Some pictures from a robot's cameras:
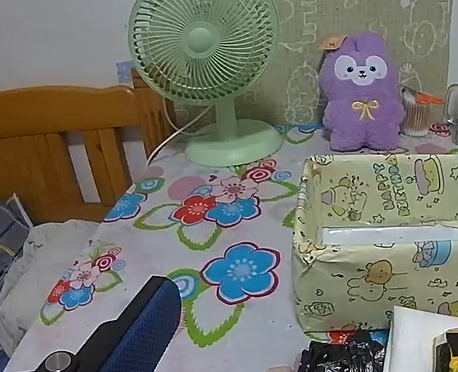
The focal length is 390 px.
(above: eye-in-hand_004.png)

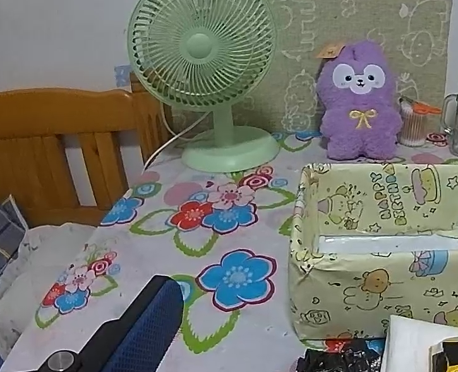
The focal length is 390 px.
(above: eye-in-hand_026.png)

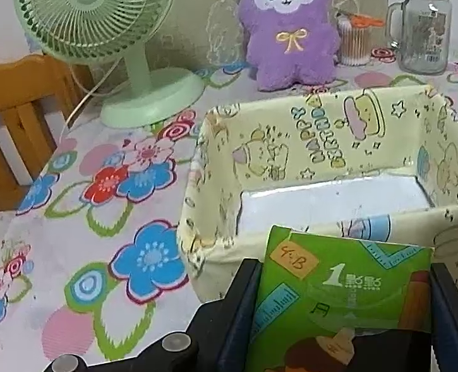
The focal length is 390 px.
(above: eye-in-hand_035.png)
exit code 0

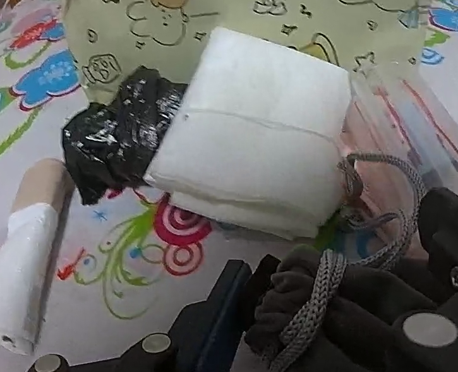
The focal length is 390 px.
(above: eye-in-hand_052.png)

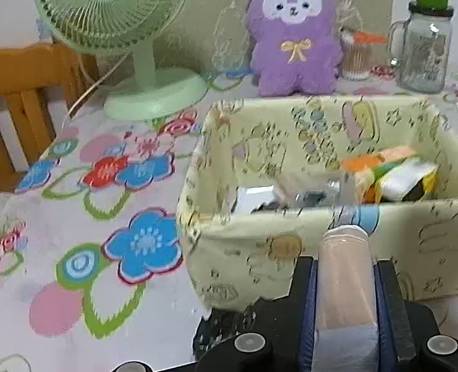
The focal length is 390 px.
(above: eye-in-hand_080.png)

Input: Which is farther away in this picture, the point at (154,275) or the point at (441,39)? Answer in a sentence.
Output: The point at (441,39) is more distant.
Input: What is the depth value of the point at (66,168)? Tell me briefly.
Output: About 48.2 cm from the camera.
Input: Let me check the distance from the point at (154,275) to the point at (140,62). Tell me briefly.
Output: About 37.4 cm.
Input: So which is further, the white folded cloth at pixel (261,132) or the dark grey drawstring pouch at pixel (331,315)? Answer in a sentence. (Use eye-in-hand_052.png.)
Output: It's the white folded cloth.
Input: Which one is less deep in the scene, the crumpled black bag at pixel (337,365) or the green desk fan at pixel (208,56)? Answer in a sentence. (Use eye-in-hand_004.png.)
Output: It looks like the crumpled black bag is nearer.
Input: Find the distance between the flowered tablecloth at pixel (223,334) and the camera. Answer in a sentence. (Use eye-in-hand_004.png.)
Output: That's 33.4 cm.
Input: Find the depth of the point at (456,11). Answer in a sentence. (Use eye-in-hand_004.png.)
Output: The camera is 58.9 cm from the point at (456,11).
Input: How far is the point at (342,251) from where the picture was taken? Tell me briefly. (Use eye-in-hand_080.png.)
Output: 10.9 cm.
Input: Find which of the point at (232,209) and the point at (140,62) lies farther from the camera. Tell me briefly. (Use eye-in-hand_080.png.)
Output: The point at (140,62).
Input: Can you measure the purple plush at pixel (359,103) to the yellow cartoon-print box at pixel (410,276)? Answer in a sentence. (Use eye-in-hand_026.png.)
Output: My estimate is 41.2 cm.
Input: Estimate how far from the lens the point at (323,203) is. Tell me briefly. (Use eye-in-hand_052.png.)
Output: Depth: 14.3 cm.
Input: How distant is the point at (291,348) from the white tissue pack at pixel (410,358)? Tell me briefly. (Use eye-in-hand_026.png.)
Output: Straight line: 10.8 cm.
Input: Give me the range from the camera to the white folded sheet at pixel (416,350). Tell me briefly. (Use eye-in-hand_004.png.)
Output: 23.1 cm from the camera.
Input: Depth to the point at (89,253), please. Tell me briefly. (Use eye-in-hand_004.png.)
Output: Maybe 46.6 cm.
